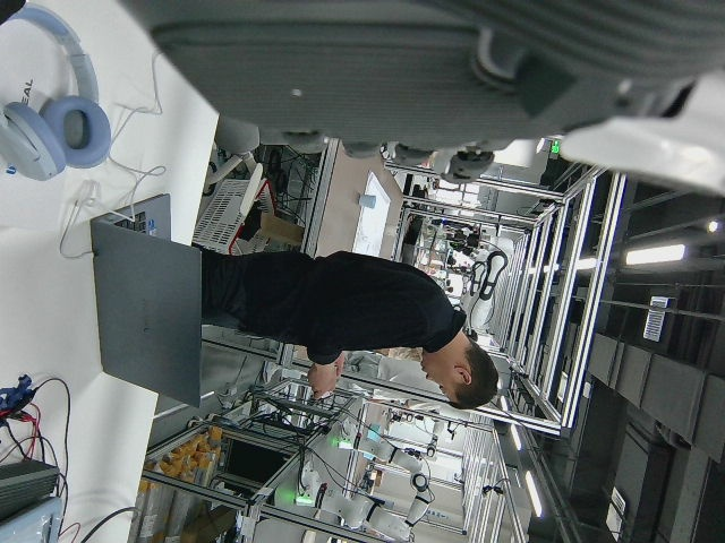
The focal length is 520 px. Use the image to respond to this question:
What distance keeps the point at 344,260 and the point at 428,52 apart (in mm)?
1364

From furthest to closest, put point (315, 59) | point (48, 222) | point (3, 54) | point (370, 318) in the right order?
1. point (370, 318)
2. point (48, 222)
3. point (3, 54)
4. point (315, 59)

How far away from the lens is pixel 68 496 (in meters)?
0.964

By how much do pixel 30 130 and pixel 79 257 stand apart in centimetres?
28.7

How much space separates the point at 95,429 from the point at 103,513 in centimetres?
19.3

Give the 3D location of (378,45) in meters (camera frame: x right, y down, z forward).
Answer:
(0.002, -0.035, 0.083)

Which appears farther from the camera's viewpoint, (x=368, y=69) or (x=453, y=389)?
(x=453, y=389)

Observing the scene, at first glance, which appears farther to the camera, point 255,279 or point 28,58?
point 255,279

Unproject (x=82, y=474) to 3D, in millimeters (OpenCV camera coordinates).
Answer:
(-528, 385, 977)

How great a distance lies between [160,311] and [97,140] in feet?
0.963

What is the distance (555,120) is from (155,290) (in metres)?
0.897

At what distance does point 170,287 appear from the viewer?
884 millimetres

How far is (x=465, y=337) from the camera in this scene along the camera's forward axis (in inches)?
60.40

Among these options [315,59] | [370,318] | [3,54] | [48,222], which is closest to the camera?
[315,59]

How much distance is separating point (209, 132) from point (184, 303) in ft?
1.341

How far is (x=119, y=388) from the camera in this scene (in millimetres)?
1012

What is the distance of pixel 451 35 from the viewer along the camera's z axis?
80mm

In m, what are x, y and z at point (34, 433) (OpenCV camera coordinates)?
(-0.557, 0.279, 0.882)

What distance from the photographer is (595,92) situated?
0.079 m

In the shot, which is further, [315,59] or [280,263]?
[280,263]

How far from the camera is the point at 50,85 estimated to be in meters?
0.744

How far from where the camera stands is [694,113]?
0.086 m

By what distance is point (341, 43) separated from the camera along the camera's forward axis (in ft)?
0.272
